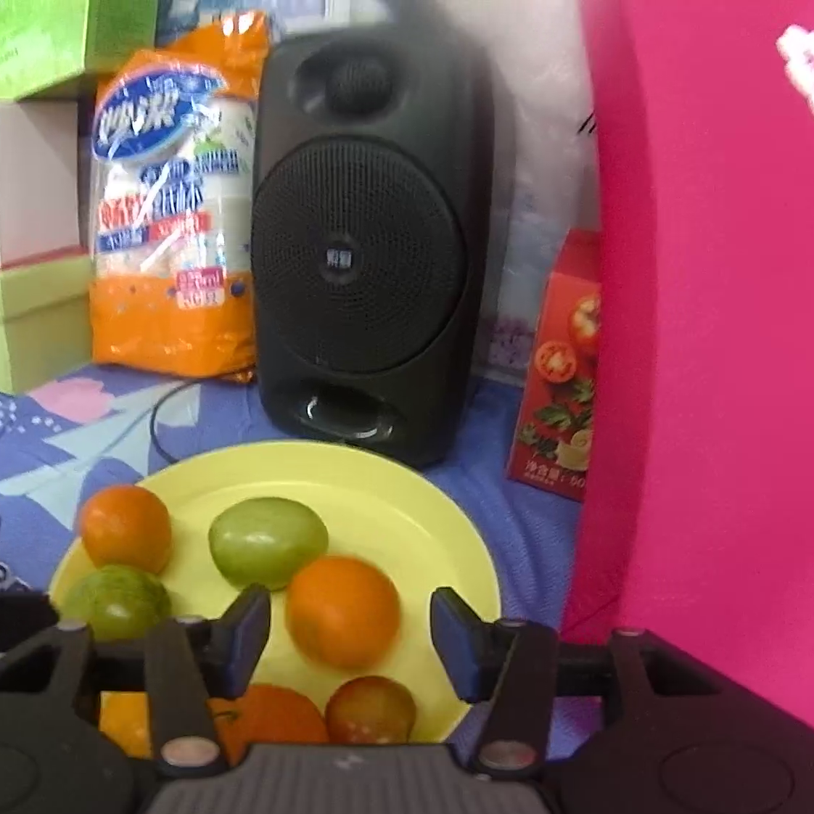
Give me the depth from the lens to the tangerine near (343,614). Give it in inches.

roughly 6.9 inches

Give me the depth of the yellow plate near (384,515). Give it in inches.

roughly 9.8 inches

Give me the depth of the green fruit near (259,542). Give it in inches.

roughly 8.1 inches

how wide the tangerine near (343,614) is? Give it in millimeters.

roughly 41 millimeters

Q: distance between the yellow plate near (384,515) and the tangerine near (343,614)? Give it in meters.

roughly 0.080 meters

